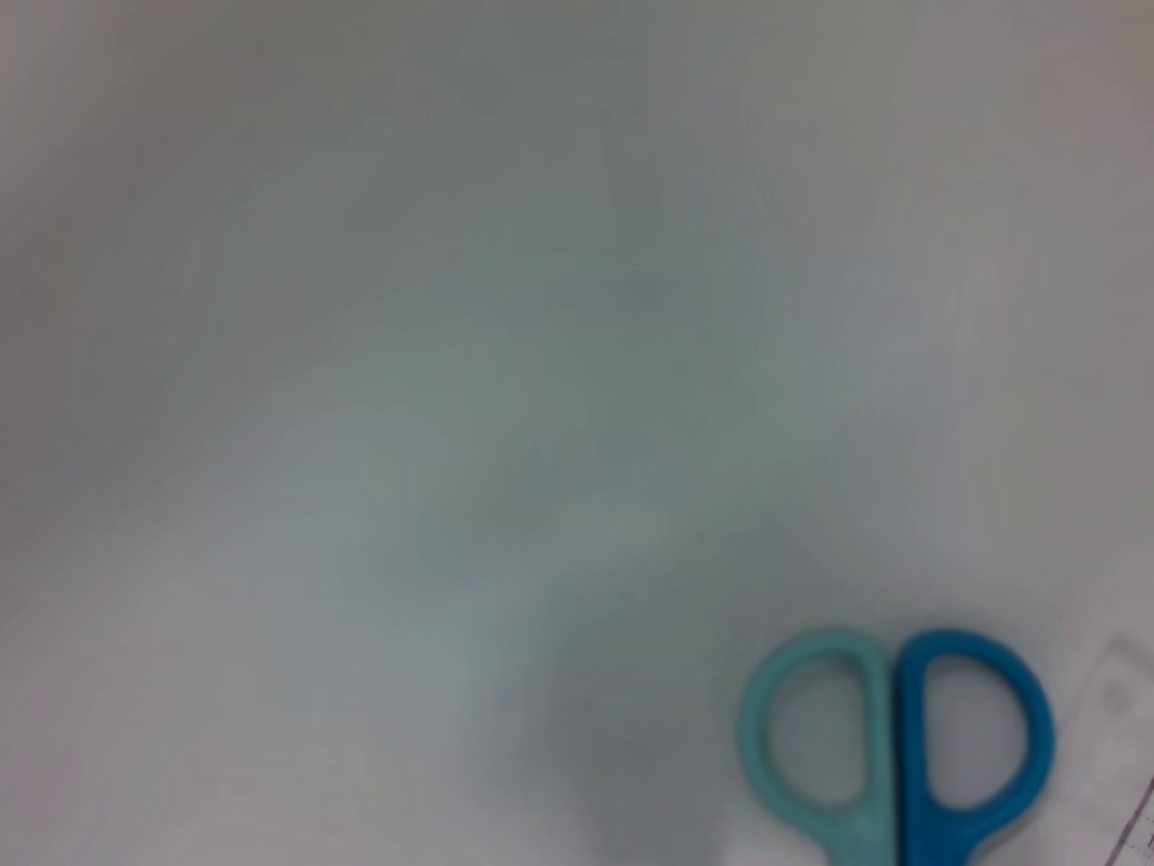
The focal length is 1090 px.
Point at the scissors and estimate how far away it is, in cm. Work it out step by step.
Location: (895, 825)
Edges: (740, 747), (1053, 747)
Span in the image = 1053 - 740 = 313 px
Real span: about 5.5 cm
Depth = focal length * real span / span in the image = 1090 * 5.5 / 313 = 19.2 cm
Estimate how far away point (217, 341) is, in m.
0.220
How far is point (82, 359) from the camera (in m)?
0.223
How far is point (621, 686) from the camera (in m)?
0.204
